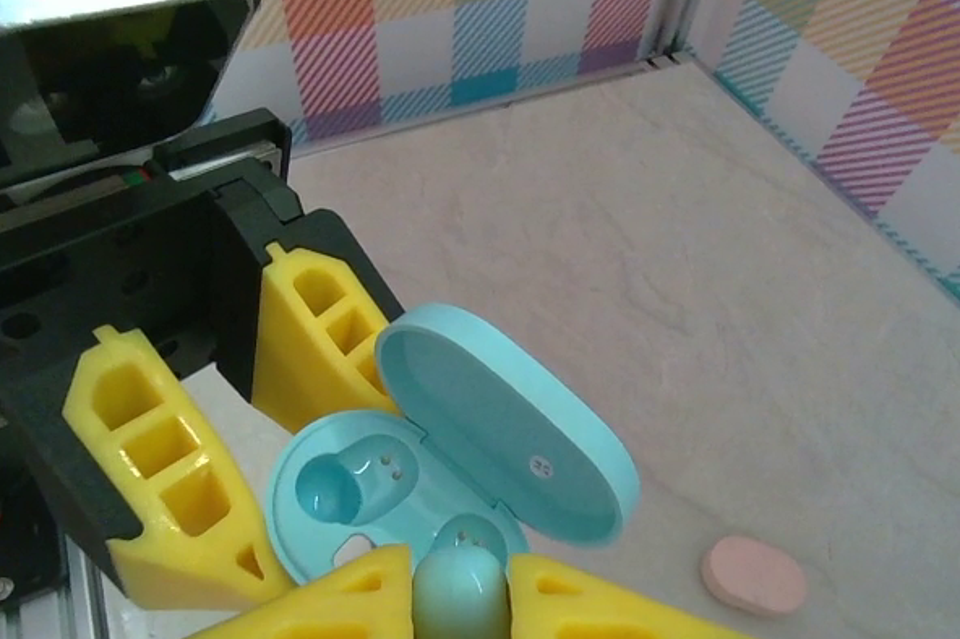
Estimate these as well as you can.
Which way should the gripper move sideways to line up with the case near [349, 500], left or right?
=> left
If the light blue earbud near [461, 620] had to go to where the case near [349, 500] is, what would the move be in the camera's left/right, up/down and forward/back directions? Measure in centimeters. Positive means left and down and forward.
=> (+2.2, -0.4, +5.0)
